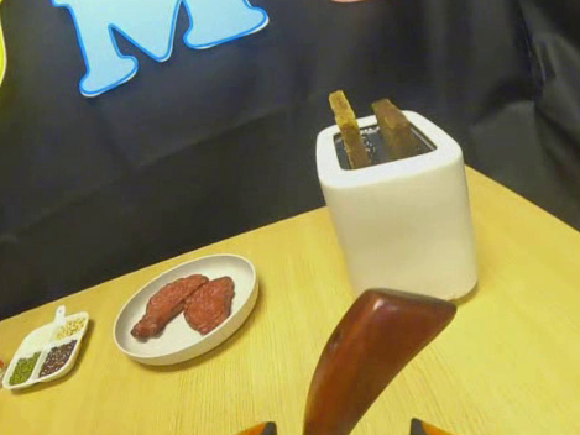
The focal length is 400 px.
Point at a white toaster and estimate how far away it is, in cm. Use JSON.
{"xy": [400, 208], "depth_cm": 31.0}
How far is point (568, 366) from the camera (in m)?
0.27
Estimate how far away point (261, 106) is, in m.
0.69
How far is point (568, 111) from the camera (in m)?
0.66
